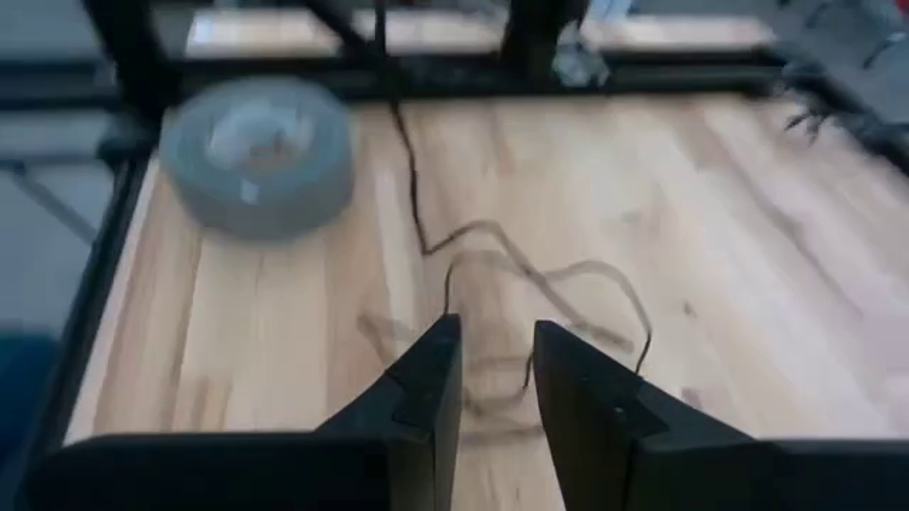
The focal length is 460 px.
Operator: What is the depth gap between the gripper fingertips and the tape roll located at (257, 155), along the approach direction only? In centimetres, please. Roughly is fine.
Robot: Around 30 cm forward.
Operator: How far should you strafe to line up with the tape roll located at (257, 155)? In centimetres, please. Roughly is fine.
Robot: About 18 cm to the left.
